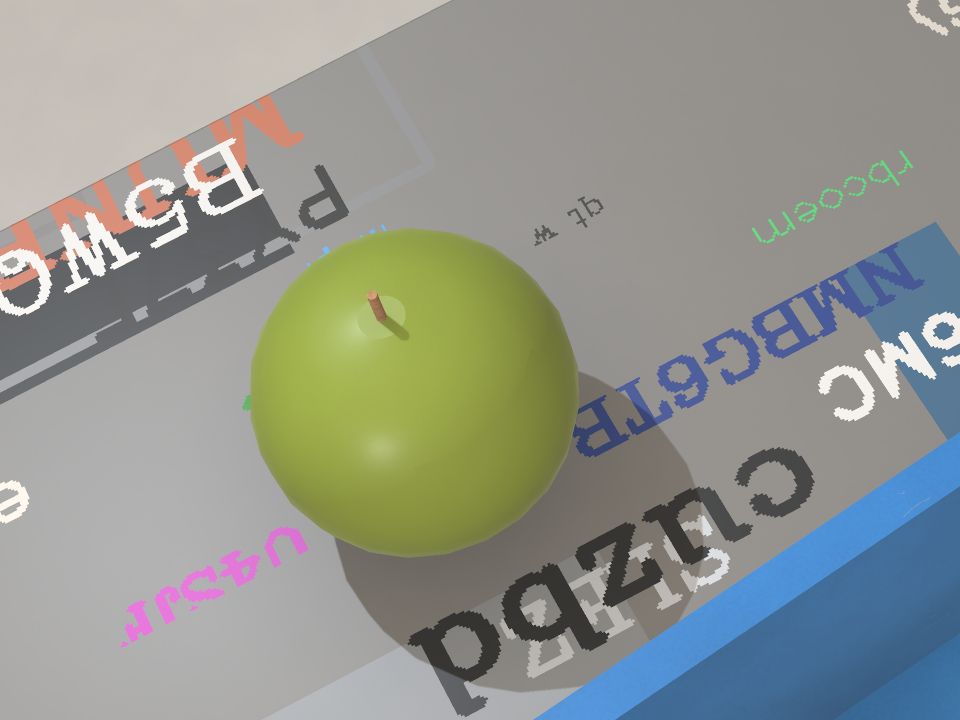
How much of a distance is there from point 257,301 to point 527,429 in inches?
4.77

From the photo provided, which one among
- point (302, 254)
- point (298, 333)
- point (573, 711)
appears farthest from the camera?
point (302, 254)

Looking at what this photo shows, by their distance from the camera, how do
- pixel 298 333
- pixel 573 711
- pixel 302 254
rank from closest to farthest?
1. pixel 573 711
2. pixel 298 333
3. pixel 302 254

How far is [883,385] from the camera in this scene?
719 millimetres

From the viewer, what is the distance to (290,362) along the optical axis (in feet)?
2.215

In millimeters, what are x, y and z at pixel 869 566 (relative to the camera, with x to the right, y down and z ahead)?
(84, 44, 623)

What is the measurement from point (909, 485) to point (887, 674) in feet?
0.229

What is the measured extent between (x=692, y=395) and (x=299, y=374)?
110 mm

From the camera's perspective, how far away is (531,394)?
2.206 feet

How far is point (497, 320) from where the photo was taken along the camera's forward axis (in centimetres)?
67.1

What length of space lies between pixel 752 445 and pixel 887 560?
0.096 meters

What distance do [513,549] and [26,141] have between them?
1102 mm

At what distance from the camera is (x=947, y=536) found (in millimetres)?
635

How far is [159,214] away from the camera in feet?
2.578

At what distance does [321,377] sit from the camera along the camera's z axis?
2.193ft

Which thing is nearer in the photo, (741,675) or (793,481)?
(741,675)

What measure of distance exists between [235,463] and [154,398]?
3.1 cm

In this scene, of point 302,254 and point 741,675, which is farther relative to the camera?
point 302,254

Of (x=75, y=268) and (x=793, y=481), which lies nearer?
(x=793, y=481)

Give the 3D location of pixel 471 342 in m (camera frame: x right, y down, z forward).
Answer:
(-0.002, -0.004, 0.667)

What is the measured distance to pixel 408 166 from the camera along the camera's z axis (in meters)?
0.778

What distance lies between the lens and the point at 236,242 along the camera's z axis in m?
0.777

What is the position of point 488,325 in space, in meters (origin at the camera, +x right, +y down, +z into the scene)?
(0.002, -0.008, 0.670)
